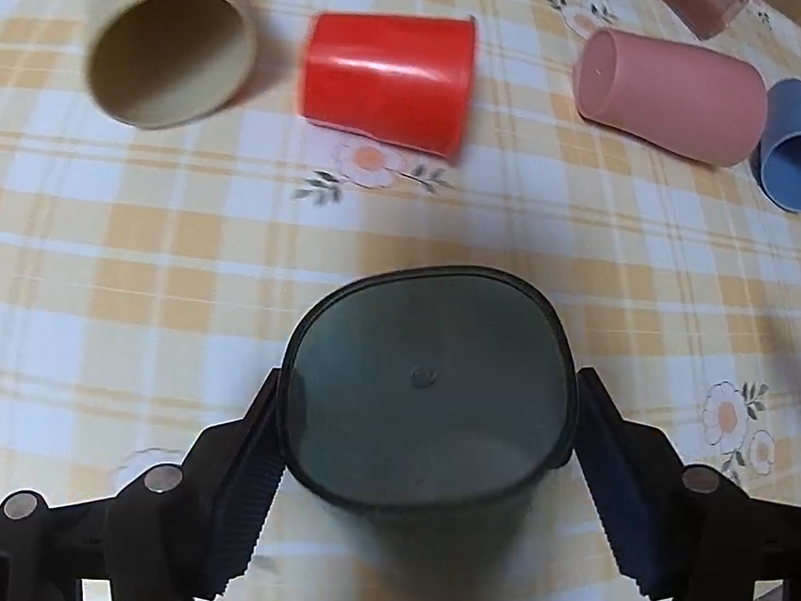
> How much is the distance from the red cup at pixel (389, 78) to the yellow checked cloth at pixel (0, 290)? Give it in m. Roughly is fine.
About 0.18 m apart.
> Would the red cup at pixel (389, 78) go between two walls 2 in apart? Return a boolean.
false
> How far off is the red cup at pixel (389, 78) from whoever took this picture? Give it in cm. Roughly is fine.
19 cm.
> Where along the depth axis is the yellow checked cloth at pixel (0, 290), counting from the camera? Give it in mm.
The yellow checked cloth at pixel (0, 290) sits about 154 mm away.
